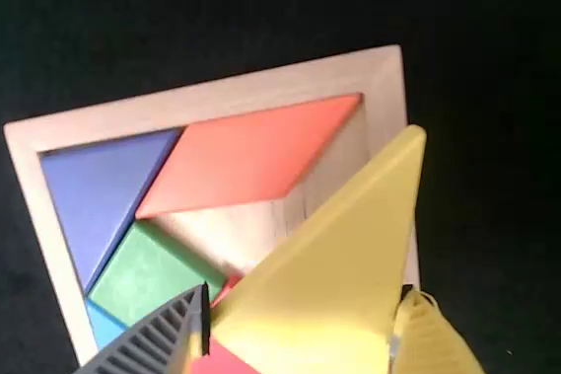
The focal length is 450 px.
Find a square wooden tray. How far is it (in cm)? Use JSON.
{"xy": [197, 99], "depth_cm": 13.2}
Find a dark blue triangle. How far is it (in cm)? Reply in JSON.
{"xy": [99, 188], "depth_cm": 14.7}
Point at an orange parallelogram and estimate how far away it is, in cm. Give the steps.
Pixel: (250, 152)
Edges: (241, 114), (256, 201)
Apparent size = √((256 − 241)² + (201 − 114)²) = 88 px
Physical size ≈ 2.6 cm
Distance from the camera = focal length × physical size / apparent size = 450 × 2.6 / 88 = 13.3 cm
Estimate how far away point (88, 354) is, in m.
0.171
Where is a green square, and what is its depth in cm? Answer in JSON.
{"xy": [142, 286], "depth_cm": 15.4}
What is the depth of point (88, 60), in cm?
14.1
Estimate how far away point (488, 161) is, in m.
0.127
